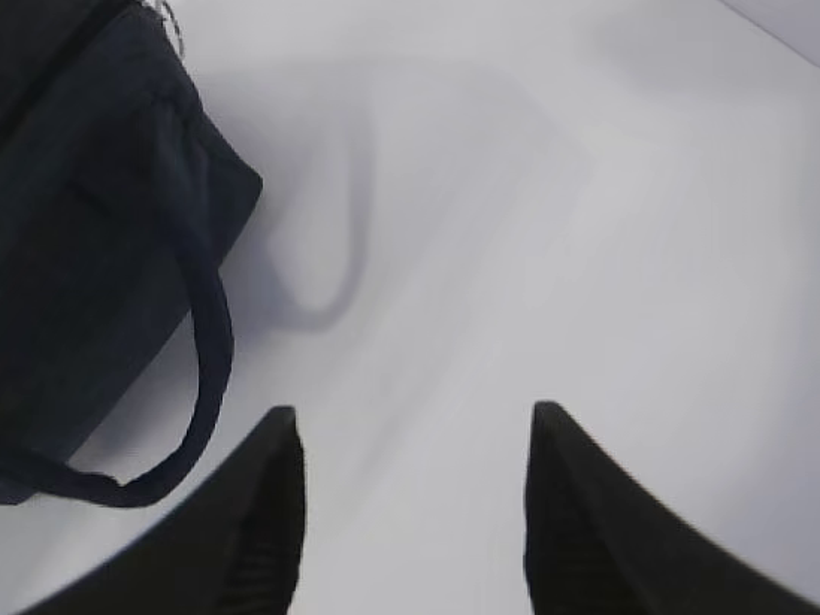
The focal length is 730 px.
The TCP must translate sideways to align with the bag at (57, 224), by 0.132 m left.
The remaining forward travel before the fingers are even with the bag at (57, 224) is 0.174 m.
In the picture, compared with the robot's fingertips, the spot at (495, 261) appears higher.
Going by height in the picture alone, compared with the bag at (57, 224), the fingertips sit lower.
